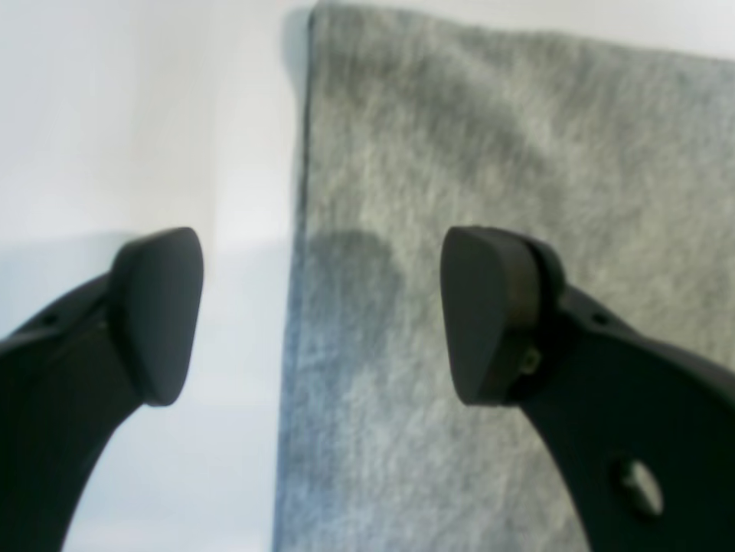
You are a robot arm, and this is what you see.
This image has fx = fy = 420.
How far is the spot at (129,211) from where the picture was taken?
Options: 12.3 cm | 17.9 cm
12.3 cm
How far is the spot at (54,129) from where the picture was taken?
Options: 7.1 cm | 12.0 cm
12.0 cm
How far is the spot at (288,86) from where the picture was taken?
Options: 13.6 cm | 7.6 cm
13.6 cm
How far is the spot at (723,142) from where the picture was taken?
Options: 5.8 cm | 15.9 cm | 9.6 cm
15.9 cm
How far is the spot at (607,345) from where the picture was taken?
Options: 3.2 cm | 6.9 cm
6.9 cm
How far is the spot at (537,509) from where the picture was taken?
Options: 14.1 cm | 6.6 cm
14.1 cm
